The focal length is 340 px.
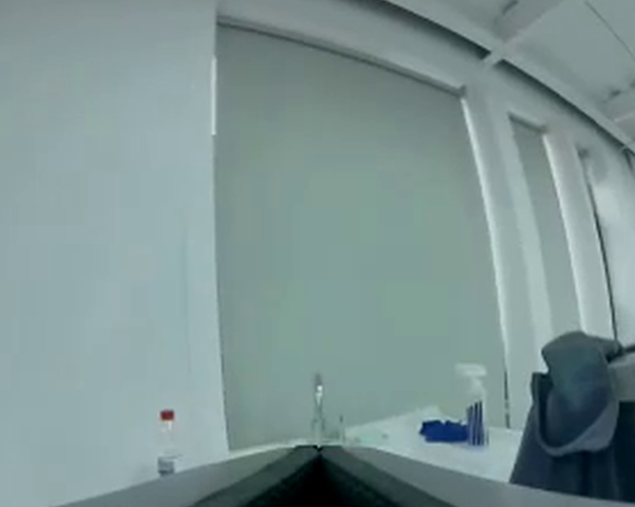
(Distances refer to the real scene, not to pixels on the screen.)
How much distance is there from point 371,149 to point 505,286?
1.068 meters

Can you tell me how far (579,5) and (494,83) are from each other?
28.34 inches

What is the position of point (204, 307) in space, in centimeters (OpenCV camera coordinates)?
(-32.8, 15.4, 96.1)

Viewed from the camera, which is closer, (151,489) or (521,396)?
(151,489)

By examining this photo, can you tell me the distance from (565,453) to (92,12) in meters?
1.672

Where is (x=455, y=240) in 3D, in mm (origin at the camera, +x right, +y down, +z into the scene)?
(722, -71, 1747)

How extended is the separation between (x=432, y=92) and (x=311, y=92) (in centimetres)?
86.9

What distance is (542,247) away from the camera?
209.0 cm

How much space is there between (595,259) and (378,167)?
1910mm

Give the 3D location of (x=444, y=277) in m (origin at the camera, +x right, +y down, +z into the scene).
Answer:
(0.626, 0.114, 1.650)

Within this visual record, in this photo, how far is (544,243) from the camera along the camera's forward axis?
83.24 inches

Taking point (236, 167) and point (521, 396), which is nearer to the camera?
point (236, 167)

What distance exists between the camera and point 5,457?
0.618m

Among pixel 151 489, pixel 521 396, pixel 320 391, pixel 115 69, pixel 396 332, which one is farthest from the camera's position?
pixel 521 396

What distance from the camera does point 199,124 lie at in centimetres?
110.4

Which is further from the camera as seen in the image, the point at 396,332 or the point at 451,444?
the point at 396,332

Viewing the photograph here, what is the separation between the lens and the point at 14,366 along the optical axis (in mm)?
697

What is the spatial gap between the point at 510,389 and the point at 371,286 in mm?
1090

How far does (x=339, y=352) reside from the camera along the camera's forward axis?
130.2 centimetres

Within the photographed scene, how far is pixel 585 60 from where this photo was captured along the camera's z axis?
6.821 ft

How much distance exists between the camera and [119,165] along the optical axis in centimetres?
95.5

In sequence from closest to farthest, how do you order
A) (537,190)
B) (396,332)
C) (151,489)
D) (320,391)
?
(151,489) → (320,391) → (396,332) → (537,190)

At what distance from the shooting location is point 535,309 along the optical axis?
1680 millimetres
